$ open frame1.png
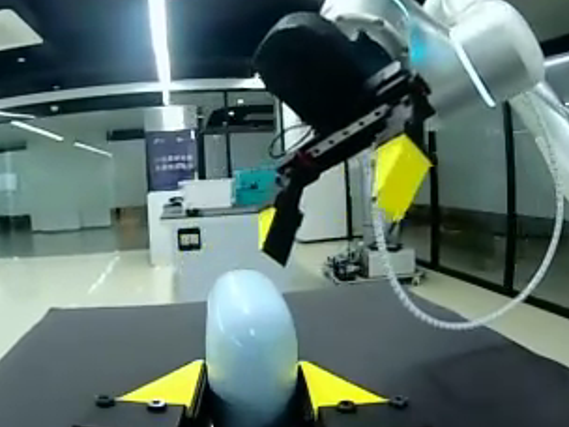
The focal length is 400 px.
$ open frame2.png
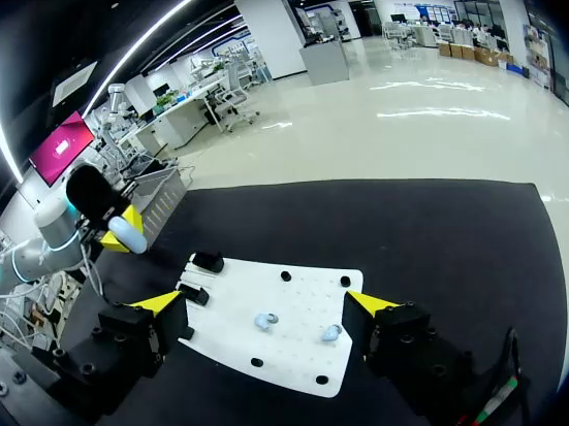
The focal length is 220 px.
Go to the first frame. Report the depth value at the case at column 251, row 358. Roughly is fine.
Approx. 9 cm.
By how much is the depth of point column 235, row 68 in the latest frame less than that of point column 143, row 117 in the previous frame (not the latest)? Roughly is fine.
207 cm.
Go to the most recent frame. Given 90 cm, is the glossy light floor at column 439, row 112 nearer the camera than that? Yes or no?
No.
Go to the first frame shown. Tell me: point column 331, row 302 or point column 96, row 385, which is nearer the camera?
Point column 96, row 385.
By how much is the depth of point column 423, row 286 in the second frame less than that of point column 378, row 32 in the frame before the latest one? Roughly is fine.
9 cm.
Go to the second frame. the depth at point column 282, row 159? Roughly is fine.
Approx. 209 cm.
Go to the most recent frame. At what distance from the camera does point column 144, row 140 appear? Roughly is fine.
Approx. 358 cm.
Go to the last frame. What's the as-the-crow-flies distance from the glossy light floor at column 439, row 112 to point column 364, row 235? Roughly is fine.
Approx. 245 cm.
